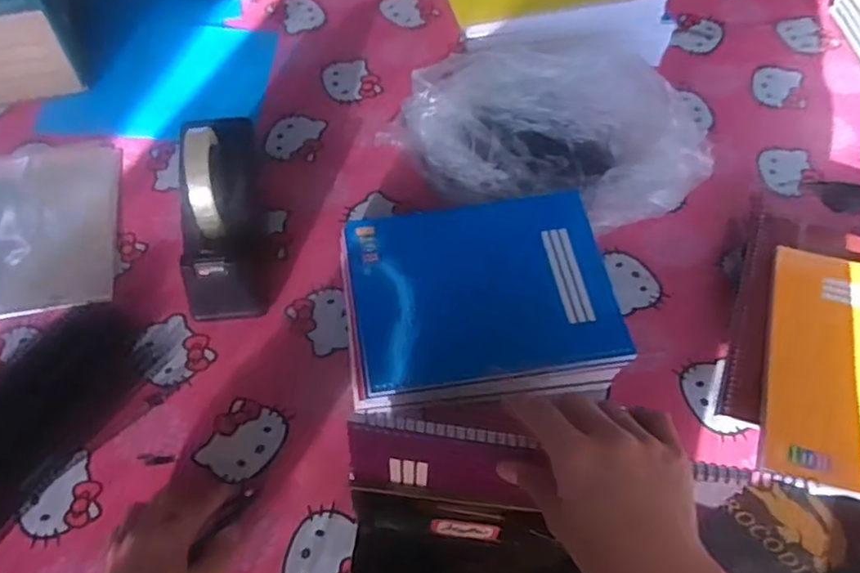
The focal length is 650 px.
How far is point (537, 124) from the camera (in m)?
0.679
